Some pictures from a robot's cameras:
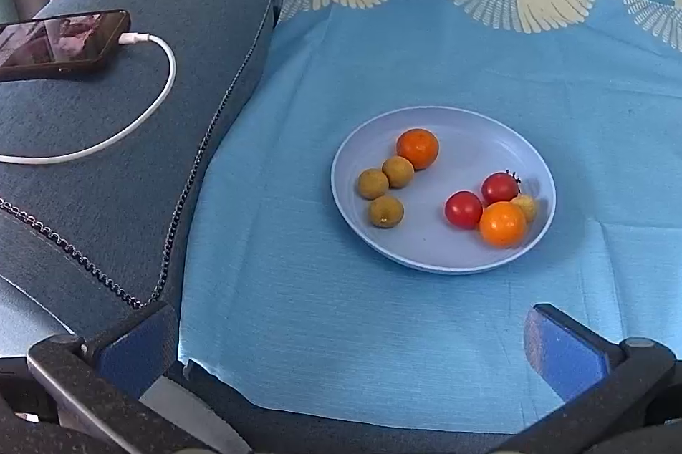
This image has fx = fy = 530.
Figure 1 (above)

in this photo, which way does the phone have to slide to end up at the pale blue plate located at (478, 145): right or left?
right
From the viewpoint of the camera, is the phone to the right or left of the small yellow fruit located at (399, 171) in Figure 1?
left
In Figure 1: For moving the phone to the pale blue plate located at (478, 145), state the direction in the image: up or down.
down
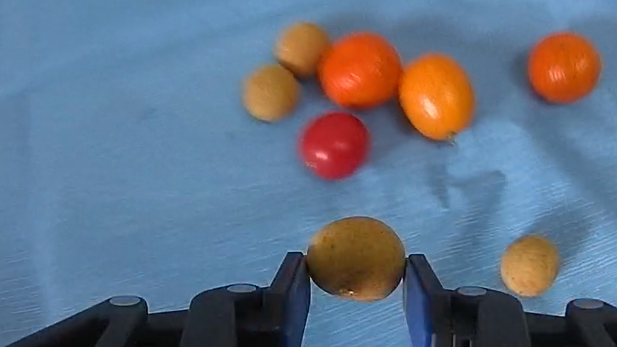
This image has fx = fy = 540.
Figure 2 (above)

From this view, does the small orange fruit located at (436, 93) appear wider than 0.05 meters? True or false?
false
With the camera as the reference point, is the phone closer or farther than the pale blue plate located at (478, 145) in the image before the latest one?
closer
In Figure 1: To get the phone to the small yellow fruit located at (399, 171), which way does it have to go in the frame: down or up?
down
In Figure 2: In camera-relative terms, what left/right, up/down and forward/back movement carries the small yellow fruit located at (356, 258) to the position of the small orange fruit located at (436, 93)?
0.035 meters right / 0.051 meters up / 0.102 meters forward
